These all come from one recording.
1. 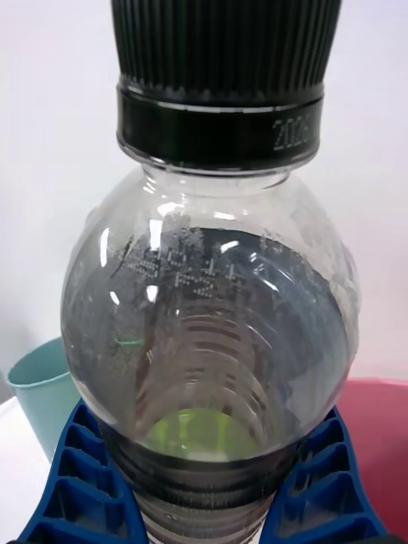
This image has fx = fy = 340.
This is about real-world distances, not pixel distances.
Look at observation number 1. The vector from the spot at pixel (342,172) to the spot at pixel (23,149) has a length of 0.528 m.
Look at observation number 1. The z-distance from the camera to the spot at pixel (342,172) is 0.308 m.
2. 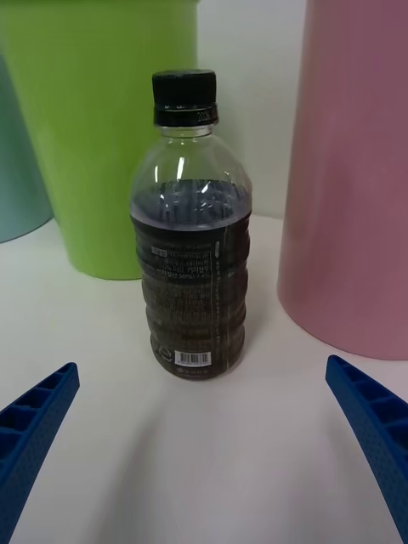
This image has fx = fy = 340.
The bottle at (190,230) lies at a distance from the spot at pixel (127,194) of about 0.130 m.
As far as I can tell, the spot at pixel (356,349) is 0.240 m from the camera.
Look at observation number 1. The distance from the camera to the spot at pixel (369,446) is 0.310 m.
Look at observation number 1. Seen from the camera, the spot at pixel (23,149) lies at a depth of 0.576 m.
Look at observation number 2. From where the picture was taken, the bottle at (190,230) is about 0.160 m away.
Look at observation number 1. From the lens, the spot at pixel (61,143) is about 0.517 m away.
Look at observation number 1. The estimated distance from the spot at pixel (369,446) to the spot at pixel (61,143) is 0.564 m.
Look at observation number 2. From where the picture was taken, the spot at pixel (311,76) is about 0.185 m away.
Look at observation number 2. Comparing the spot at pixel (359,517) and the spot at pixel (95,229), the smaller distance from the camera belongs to the spot at pixel (359,517).
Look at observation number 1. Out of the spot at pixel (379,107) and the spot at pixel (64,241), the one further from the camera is the spot at pixel (64,241).
